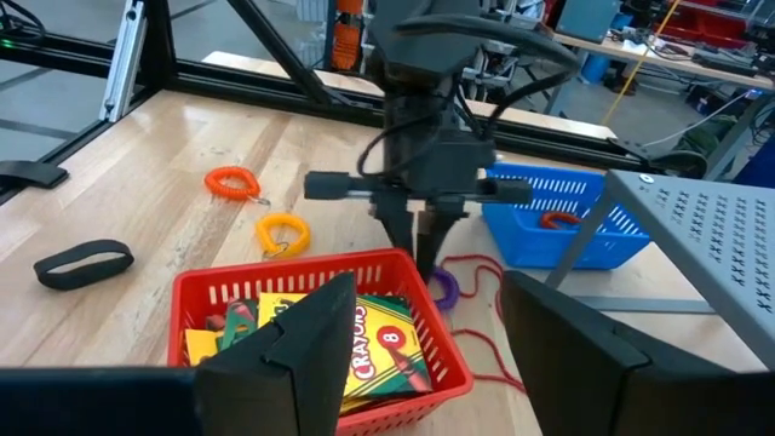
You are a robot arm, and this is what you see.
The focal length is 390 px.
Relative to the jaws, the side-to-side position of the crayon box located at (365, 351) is 25 millimeters left.
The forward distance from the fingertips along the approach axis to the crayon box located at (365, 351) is 89 millimeters.
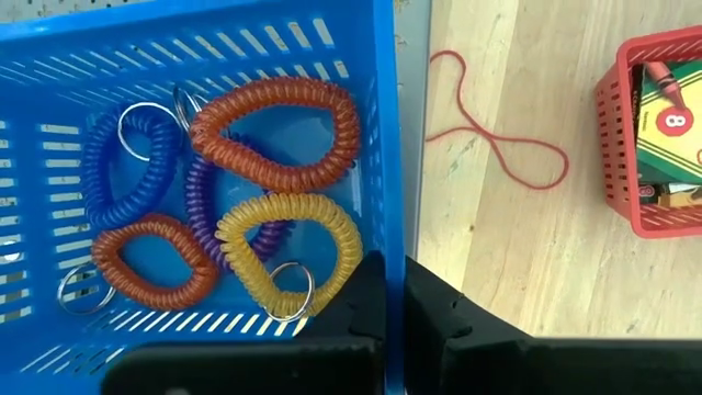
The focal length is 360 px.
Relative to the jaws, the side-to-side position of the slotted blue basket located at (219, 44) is 62 millimeters left.
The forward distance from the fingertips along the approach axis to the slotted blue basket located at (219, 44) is 51 millimeters.
